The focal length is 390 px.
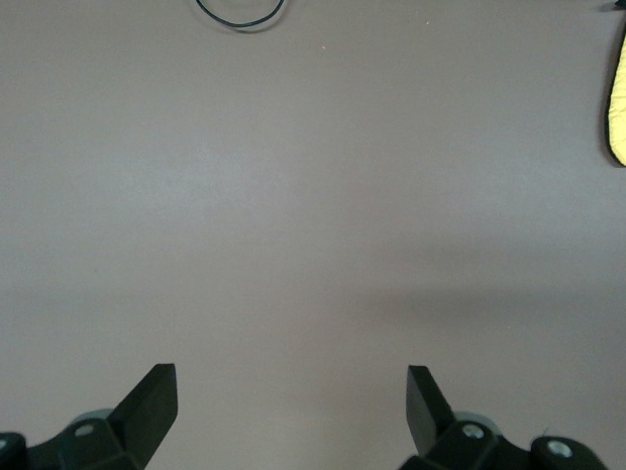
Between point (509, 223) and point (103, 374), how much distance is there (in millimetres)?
680

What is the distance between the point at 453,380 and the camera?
60.5 cm

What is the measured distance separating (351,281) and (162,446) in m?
0.41

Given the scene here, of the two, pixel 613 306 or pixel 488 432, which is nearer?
pixel 488 432

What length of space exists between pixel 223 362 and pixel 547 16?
0.71 m

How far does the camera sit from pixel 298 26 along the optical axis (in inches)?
22.86

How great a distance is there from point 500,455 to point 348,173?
51.4 centimetres

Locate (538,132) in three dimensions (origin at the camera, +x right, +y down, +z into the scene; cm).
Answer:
(33.6, -15.2, 57.7)

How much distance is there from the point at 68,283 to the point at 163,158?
252 mm

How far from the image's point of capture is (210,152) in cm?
59.6

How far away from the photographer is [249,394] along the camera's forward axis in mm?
618

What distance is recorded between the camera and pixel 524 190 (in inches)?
22.96

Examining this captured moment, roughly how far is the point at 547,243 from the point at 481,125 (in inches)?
8.04

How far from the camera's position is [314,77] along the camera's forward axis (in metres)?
0.58

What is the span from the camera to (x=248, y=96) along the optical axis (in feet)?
1.93

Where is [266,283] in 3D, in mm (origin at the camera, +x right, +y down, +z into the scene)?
(-73, 75, 605)

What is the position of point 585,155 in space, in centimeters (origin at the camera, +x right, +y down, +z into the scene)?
(40.5, -11.9, 57.7)

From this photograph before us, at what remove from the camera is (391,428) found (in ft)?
2.01

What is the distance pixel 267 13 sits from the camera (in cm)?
58.1
